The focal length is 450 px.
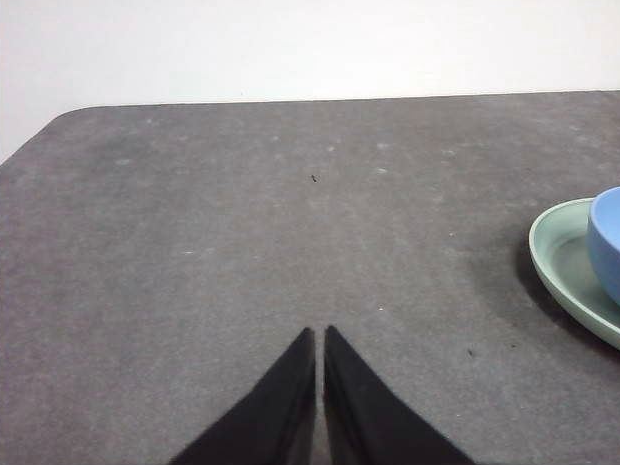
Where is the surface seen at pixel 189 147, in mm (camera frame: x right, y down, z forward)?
(-145, -102, 550)

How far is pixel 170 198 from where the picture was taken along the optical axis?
44.1 cm

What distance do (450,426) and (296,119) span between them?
1.590 ft

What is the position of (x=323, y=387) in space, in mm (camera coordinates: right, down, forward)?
(8, 86, 253)

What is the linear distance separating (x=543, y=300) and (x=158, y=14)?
58.5 cm

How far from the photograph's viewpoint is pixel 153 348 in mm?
280

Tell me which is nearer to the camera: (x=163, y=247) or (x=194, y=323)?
(x=194, y=323)

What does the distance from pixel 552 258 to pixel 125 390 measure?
0.302 meters

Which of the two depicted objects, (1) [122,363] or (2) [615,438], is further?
(1) [122,363]

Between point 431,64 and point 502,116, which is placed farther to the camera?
point 431,64

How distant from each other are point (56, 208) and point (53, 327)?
169 mm

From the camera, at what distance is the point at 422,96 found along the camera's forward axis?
2.346 feet

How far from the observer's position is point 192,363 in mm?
270

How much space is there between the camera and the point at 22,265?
1.156 ft

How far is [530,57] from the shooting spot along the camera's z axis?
0.694m

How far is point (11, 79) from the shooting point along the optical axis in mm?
643

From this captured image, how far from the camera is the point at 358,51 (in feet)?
2.185
